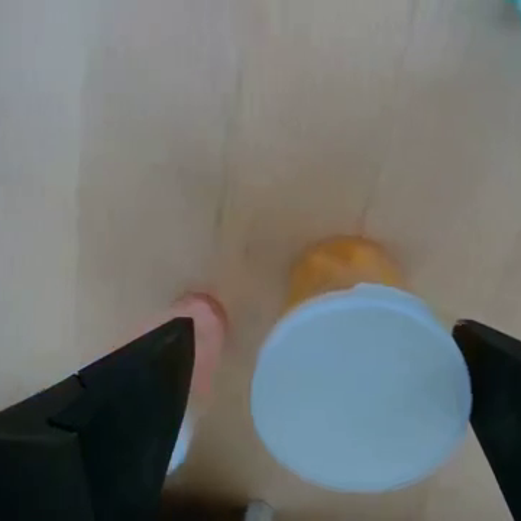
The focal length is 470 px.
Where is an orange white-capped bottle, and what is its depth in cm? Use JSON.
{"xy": [356, 382], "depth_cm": 9.5}
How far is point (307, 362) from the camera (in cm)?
9.4
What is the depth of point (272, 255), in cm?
15.7
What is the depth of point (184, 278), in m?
0.16
